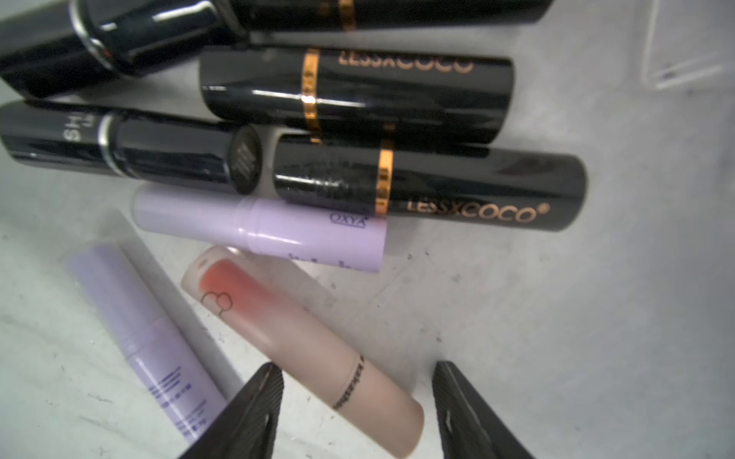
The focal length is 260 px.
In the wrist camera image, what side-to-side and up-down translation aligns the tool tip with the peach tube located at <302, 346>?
You'd go 1.8 cm to the left and 1.7 cm up.
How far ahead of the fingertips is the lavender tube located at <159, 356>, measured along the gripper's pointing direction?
0.8 cm in the pointing direction.
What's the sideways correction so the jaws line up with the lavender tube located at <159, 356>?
Maybe 8.0 cm to the left.
